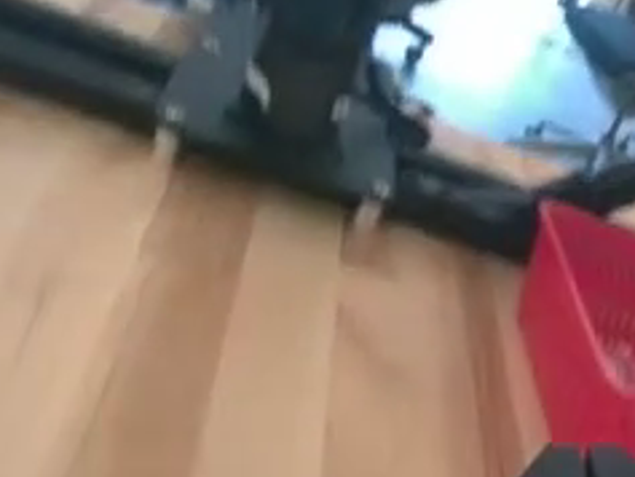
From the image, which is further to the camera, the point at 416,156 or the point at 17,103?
the point at 416,156

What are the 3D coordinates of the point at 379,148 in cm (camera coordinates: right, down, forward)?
(3.7, -5.0, 50.3)

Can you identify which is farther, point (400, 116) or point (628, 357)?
point (400, 116)

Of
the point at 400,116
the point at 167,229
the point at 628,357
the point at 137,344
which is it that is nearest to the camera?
the point at 137,344

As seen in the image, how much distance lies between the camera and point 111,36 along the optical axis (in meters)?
0.531

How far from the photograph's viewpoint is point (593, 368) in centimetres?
34.4

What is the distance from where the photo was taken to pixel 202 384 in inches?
13.35

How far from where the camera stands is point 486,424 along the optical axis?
1.214 feet

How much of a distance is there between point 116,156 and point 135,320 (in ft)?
0.411

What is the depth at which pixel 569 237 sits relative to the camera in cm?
45.4

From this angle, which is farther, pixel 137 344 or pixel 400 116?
pixel 400 116

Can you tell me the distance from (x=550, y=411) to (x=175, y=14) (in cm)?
39.5

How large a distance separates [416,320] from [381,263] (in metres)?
0.045

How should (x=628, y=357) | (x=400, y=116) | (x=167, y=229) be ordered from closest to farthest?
(x=167, y=229) → (x=628, y=357) → (x=400, y=116)

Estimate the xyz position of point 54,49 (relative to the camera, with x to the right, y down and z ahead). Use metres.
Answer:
(-0.130, -0.095, 0.501)

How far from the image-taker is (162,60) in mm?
524

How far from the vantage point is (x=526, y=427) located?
1.238ft

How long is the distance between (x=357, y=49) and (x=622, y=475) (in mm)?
391

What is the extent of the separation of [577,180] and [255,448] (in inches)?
10.49

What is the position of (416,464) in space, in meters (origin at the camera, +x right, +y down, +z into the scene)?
(0.039, 0.089, 0.335)

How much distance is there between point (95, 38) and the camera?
0.518 m

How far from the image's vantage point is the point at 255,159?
46.7 centimetres

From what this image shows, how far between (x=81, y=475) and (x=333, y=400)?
0.104 metres
